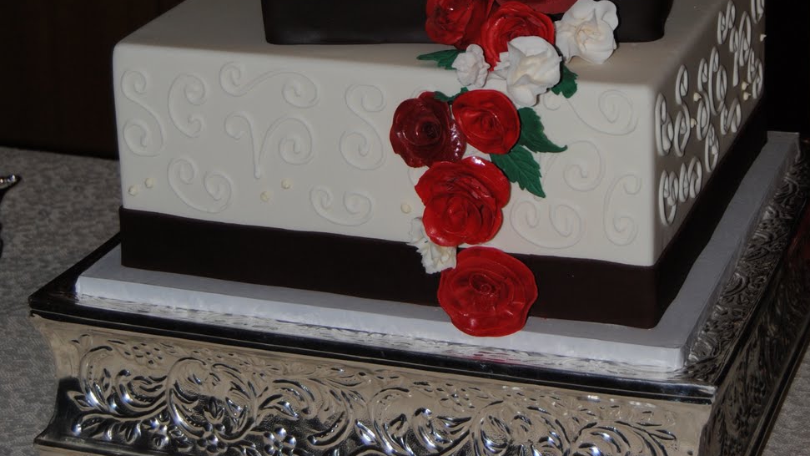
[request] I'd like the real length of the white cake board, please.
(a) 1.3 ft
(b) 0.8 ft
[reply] (a) 1.3 ft
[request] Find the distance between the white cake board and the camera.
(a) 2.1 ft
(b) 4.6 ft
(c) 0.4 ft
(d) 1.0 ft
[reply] (b) 4.6 ft
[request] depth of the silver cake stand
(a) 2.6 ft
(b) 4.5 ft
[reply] (b) 4.5 ft
